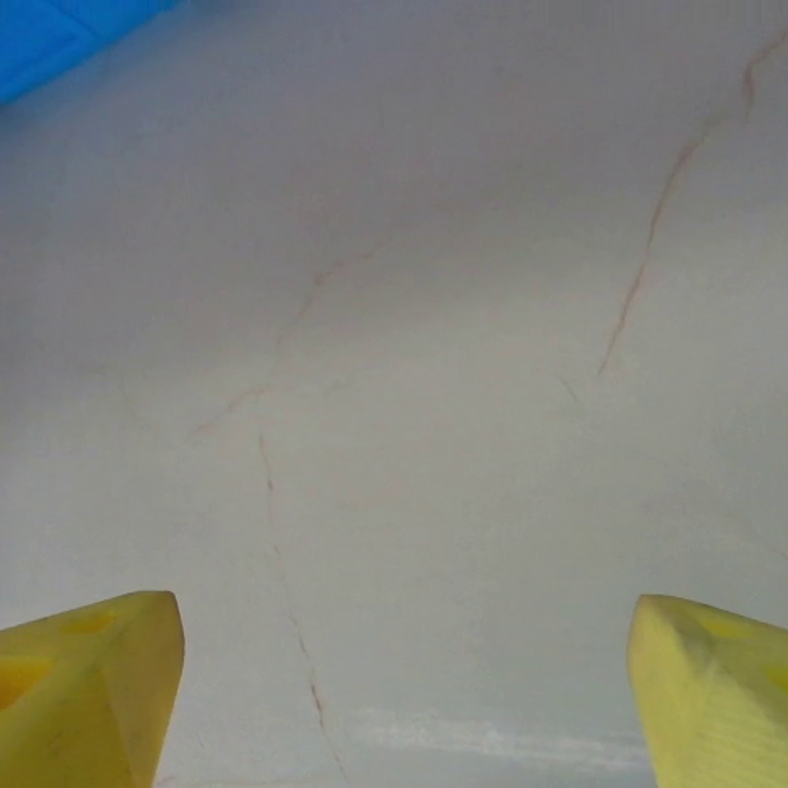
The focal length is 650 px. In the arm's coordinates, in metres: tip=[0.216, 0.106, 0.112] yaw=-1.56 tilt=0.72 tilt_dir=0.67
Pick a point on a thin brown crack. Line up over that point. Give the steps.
Thin brown crack: at (774, 45)
Going straight down, the gripper lands at: (570, 539)
Offset right in the image ~ 0.055 m
Offset up in the image ~ 0.128 m
Image right, in the arm's axes = (cos(yaw), sin(yaw)) = (cos(-1.56), sin(-1.56)) = (0.011, -1.000)
Image up, in the arm's axes = (-sin(yaw), cos(yaw)) = (1.000, 0.011)
Move = offset right * image right + offset up * image up = 0.055 * (0.011, -1.000) + 0.128 * (1.000, 0.011) = (0.129, -0.054) m
New position = tip + move = (0.216, 0.106) + (0.129, -0.054) = (0.345, 0.052) m
Distance to move = sqrt(0.129**2 + (-0.054)**2) = 0.140 m
Lined up already (within 0.02 m)? 0.140 >= 0.02, so no
